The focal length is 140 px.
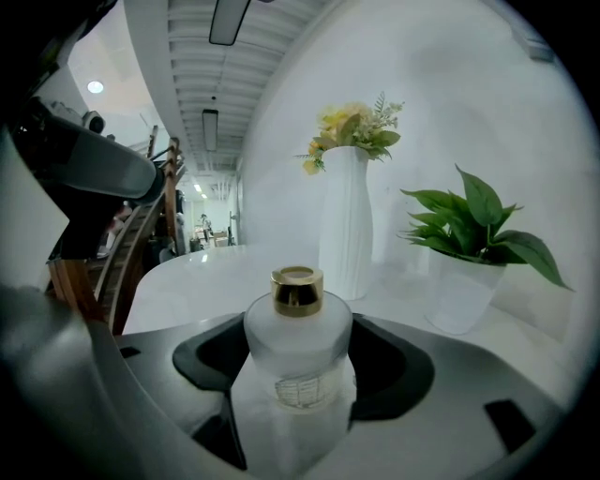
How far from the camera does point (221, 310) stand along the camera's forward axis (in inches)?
10.48

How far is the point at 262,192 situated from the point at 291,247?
82.4 cm

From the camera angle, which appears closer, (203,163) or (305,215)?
(305,215)

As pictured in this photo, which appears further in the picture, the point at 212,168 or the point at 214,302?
the point at 212,168

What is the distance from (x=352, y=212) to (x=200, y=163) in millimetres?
4132

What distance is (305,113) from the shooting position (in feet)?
2.288

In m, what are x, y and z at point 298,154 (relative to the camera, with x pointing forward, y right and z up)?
(0.806, -0.023, 0.539)

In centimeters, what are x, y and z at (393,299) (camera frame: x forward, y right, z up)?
(25.8, 19.4, -12.7)

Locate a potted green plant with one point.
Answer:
(469,252)

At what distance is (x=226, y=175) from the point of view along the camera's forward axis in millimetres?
3180

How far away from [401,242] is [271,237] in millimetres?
1122

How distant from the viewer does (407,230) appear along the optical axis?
366mm

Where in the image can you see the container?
[298,347]

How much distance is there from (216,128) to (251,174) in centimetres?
89.5

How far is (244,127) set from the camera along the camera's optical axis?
2019mm

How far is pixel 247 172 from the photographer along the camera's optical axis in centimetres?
203.0

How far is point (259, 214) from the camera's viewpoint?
160.6cm

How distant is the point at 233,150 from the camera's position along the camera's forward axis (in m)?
2.540

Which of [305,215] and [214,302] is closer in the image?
[214,302]
